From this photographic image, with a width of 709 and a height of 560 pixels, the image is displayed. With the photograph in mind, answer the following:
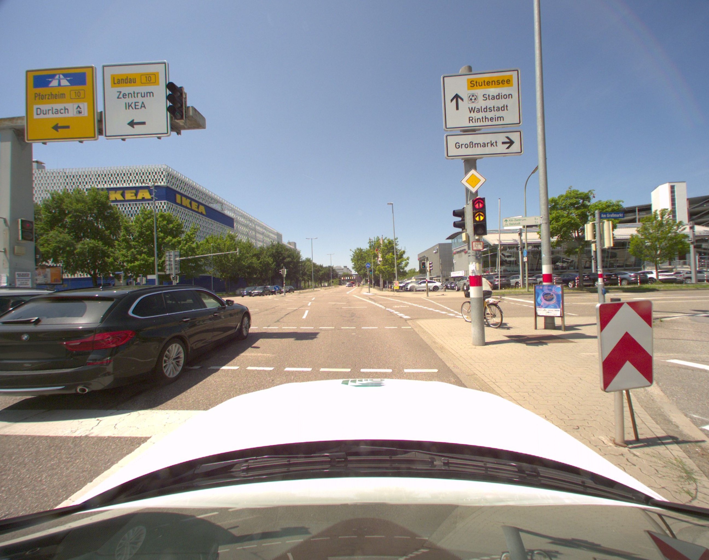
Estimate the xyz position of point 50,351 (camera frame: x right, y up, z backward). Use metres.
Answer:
(-3.30, -0.77, -2.83)

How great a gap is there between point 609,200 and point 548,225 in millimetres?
3776

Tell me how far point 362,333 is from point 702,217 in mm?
123736

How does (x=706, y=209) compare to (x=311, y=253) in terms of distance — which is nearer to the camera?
(x=311, y=253)

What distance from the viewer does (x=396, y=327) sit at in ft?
27.2

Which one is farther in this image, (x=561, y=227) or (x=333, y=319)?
(x=561, y=227)

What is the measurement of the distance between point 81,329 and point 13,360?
2.13 feet

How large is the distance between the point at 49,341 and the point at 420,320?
29.1 ft

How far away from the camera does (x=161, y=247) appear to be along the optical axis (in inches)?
1732

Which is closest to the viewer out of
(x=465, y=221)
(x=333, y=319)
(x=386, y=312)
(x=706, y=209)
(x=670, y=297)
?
(x=465, y=221)

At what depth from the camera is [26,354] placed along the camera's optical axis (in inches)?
109

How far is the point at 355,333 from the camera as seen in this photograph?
25.4ft

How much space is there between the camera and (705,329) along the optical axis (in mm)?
6766

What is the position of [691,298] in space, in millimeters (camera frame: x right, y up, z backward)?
(17134, -1036, -13674)

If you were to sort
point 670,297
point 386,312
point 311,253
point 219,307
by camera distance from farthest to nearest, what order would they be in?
point 311,253 > point 670,297 > point 386,312 > point 219,307

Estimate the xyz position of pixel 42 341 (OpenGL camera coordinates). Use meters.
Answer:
(-3.35, -0.66, -2.81)

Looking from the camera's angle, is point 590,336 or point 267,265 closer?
point 590,336

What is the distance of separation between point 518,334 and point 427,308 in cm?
643

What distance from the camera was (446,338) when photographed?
668 cm

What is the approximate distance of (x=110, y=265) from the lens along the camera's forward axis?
41.7 m

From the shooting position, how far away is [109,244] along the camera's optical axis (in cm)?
4469

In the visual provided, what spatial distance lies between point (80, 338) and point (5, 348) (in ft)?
2.63

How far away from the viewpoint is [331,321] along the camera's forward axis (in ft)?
31.6
